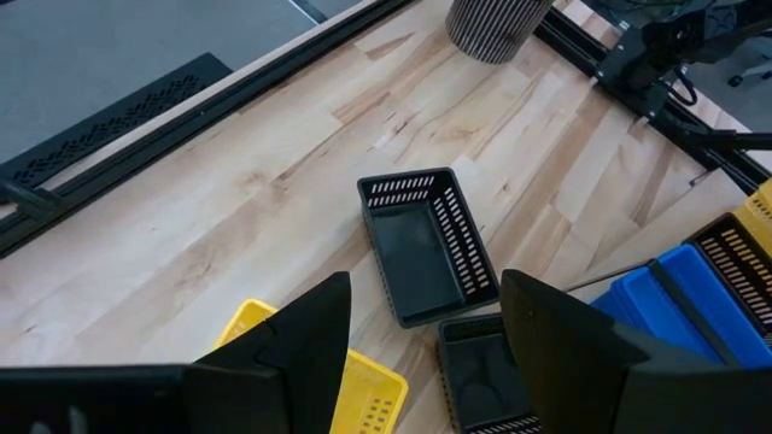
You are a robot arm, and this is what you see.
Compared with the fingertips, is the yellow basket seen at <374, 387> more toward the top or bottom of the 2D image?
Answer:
bottom
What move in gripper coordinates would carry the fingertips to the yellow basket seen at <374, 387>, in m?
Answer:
0.025 m to the left, 0.208 m down and 0.185 m forward
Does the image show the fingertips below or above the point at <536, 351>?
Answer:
above
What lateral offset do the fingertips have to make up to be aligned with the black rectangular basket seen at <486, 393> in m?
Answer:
0.087 m to the right
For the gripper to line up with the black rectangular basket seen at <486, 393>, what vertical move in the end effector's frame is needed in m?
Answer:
0.244 m down
